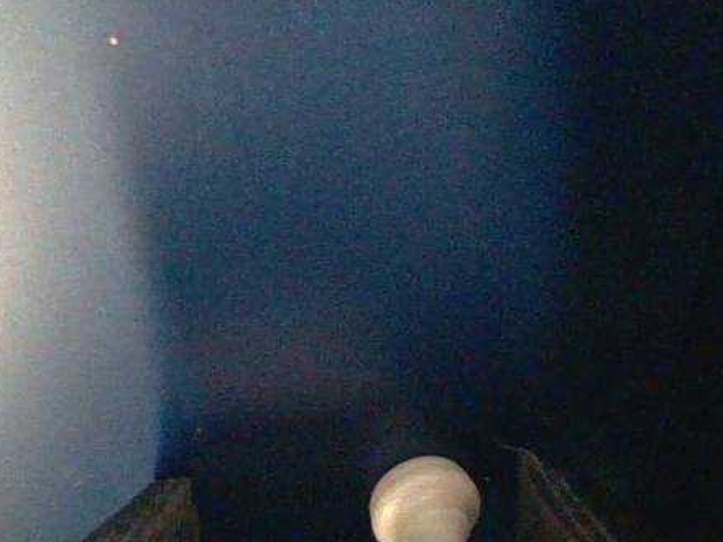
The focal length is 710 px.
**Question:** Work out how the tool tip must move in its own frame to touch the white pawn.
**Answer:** It needs 0.7cm to the right, 0.2cm up and 0.0cm back.

